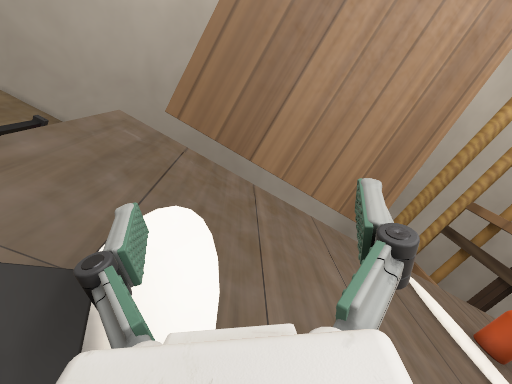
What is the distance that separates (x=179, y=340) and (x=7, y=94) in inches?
97.08

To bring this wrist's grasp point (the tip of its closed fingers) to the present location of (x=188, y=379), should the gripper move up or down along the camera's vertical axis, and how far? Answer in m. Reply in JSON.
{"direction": "down", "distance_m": 0.030}

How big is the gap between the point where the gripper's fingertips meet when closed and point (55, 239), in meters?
0.171

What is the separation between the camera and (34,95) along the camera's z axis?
170.5 cm

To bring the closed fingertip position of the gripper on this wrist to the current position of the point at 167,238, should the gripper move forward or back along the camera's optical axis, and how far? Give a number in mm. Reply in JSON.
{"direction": "forward", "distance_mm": 111}

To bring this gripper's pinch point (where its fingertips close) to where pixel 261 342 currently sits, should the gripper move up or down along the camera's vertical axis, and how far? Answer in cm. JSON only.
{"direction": "down", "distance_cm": 2.5}

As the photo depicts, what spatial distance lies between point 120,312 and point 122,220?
65mm

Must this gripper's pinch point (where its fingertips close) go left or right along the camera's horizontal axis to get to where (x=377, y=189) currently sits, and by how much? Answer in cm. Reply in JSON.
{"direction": "right", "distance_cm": 7.4}

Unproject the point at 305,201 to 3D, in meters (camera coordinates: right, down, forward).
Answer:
(0.445, 0.085, 2.160)

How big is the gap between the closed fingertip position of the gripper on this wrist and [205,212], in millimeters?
222

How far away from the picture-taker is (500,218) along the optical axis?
4.197ft

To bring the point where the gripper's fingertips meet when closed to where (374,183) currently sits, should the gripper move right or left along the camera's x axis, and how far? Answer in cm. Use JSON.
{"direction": "right", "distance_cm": 7.4}

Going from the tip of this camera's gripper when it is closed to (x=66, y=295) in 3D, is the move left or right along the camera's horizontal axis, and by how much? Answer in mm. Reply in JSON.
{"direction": "left", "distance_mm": 104}

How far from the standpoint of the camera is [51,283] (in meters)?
0.140

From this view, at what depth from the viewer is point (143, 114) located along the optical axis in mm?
1791

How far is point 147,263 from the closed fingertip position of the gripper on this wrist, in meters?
0.133

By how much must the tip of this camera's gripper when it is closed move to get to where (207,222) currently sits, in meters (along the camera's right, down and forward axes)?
(-0.065, 0.035, 0.189)

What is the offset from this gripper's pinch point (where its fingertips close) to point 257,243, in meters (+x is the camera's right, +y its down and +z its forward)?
(0.008, 0.071, 0.218)

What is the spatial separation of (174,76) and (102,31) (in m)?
0.502

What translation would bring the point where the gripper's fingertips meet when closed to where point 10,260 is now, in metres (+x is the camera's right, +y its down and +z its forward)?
(-0.168, 0.039, 0.012)
